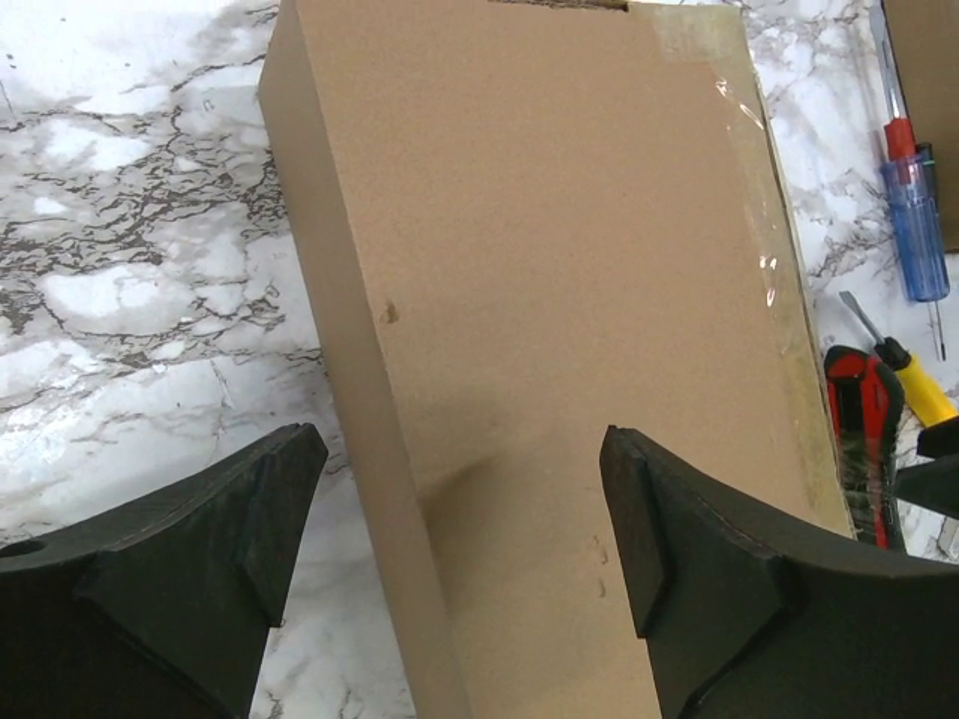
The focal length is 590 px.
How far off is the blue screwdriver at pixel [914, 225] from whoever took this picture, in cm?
Around 38.1 cm.
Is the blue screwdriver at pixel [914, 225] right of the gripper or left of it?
Right.
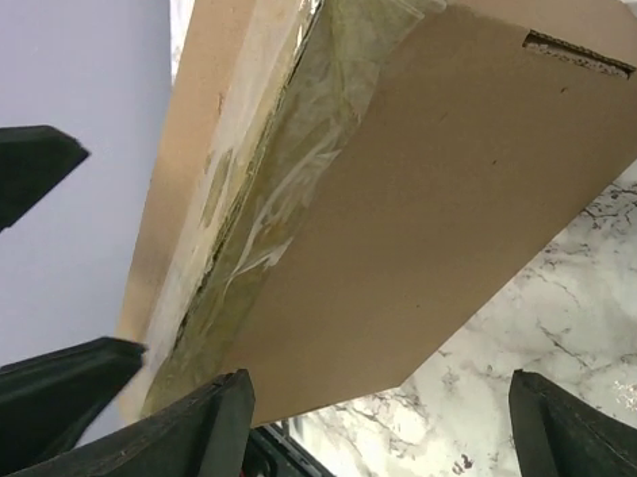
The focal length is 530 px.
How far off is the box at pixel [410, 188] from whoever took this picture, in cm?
Around 17.4 cm.
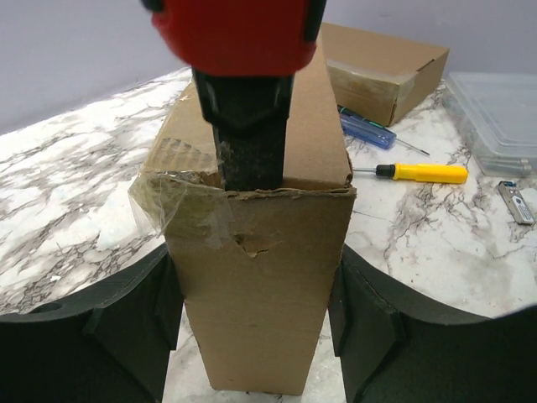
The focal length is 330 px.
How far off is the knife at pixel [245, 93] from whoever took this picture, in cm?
Around 6.8 cm.
